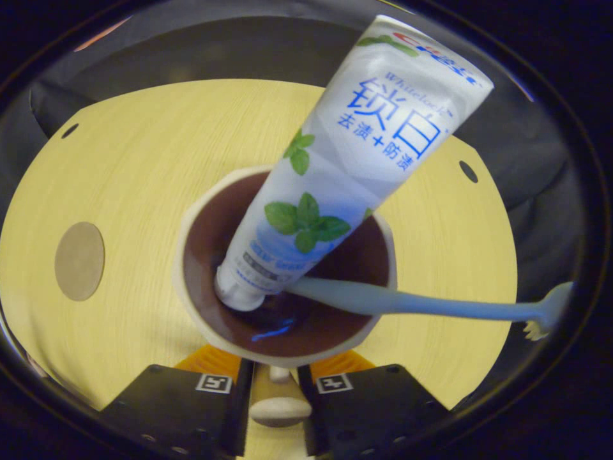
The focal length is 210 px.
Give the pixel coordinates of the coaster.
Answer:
(79, 261)

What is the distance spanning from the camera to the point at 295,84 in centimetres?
26.3

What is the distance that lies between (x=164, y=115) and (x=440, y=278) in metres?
0.41

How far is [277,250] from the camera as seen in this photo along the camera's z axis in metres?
0.06

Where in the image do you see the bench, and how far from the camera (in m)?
[131, 160], 0.151 m

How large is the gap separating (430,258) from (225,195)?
0.660ft

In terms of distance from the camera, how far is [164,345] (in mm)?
104

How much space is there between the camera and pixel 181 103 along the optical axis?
0.20 m

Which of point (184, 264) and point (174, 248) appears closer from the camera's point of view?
point (184, 264)

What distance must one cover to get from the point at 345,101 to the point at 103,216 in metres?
0.22

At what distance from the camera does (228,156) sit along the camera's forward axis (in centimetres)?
17.6

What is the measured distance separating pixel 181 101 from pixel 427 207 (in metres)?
0.37

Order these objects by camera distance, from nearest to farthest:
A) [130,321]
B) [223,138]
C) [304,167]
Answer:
[304,167], [130,321], [223,138]

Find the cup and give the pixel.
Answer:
(324, 332)

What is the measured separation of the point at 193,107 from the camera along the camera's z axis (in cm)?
19.7

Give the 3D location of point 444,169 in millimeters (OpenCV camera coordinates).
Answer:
(220, -106, 252)

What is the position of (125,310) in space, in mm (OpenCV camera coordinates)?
(-144, 75, 104)

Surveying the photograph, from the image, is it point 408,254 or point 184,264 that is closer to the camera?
point 184,264

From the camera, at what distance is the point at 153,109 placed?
0.608 ft

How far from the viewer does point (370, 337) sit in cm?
14.4
